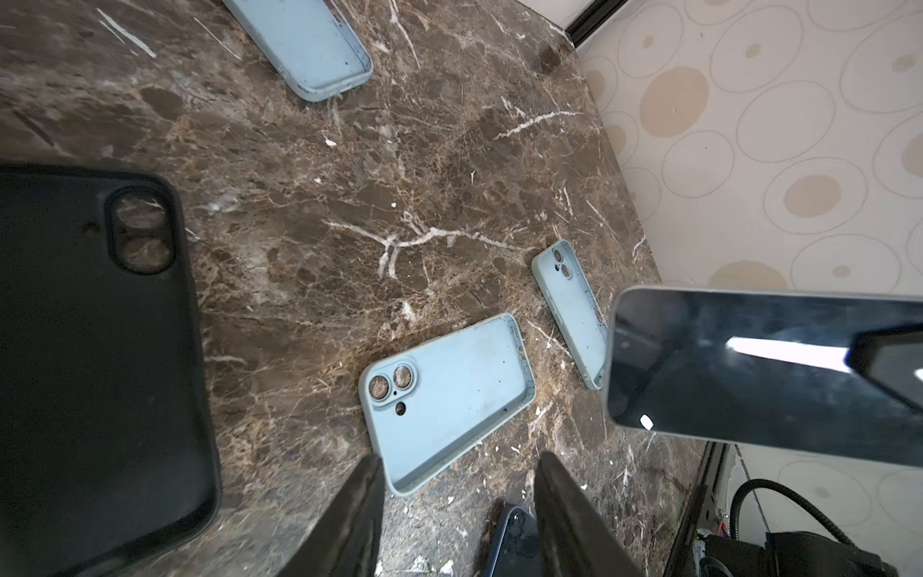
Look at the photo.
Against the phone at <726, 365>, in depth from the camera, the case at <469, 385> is farther.
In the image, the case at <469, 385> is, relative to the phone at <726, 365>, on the left.
